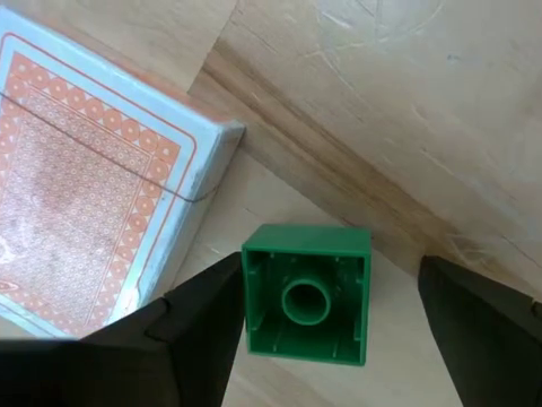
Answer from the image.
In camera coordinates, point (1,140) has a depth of 0.108 m.
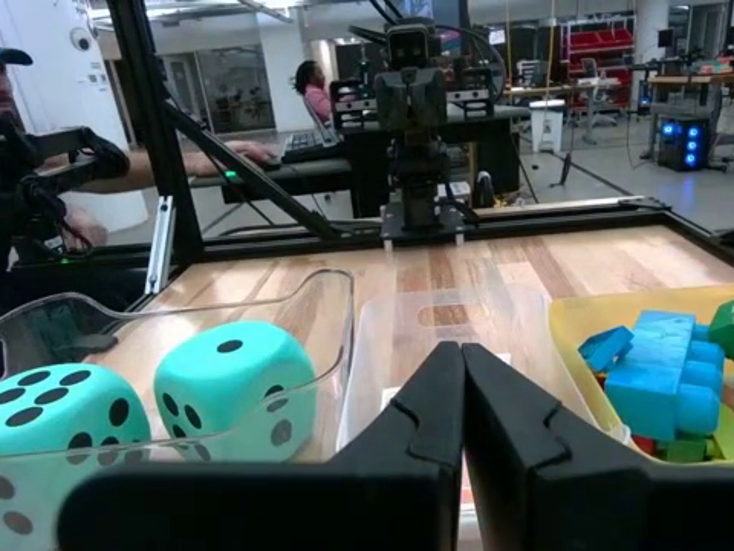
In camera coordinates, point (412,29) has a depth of 0.552 m.
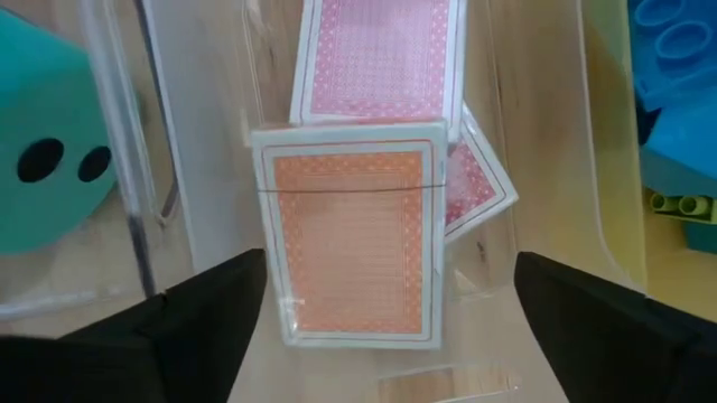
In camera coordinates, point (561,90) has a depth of 0.185 m.
